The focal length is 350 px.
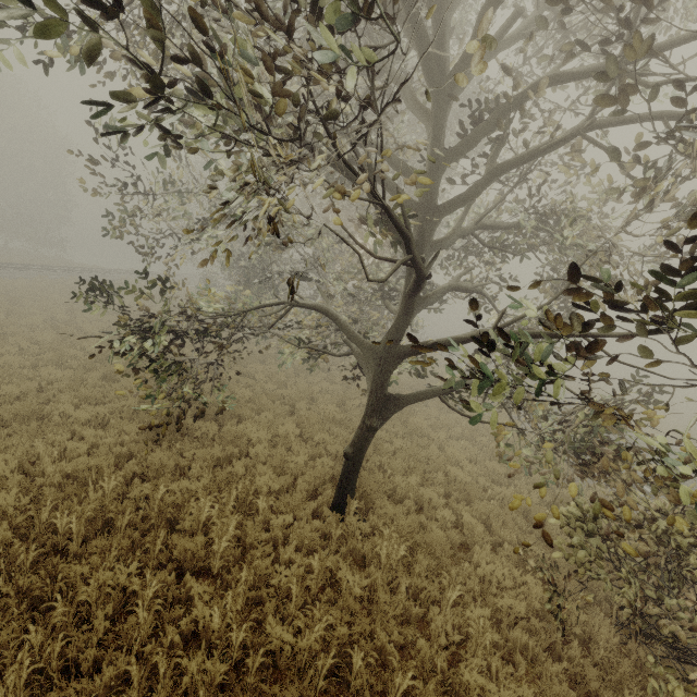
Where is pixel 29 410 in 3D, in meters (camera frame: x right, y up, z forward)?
(-7.17, -1.38, 7.84)

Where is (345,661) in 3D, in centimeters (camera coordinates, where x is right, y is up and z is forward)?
(-3, -398, 443)

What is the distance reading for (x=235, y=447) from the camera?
8781mm

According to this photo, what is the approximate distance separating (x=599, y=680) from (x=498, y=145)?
805 cm

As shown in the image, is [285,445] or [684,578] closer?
[684,578]

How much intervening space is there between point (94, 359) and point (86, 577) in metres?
9.67

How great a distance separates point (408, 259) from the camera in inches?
183

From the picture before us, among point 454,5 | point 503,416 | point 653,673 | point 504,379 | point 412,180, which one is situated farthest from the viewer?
point 503,416

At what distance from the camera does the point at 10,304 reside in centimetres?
1689

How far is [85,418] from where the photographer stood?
27.7 feet

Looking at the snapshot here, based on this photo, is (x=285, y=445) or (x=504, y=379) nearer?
(x=504, y=379)

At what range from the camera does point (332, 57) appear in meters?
2.09

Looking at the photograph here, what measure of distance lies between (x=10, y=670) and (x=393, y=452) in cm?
874

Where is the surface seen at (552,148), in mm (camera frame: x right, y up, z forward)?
(3234, 3165, 5520)

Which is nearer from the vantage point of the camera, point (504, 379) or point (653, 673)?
point (504, 379)

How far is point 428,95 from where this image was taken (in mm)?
2156

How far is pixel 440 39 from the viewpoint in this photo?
559cm

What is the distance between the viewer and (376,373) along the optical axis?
263 inches

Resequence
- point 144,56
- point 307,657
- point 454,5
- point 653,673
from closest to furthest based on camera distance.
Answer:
point 144,56 < point 307,657 < point 653,673 < point 454,5

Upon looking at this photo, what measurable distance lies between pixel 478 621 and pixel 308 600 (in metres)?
2.56

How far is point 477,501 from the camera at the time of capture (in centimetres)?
861

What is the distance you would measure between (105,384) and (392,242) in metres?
10.1
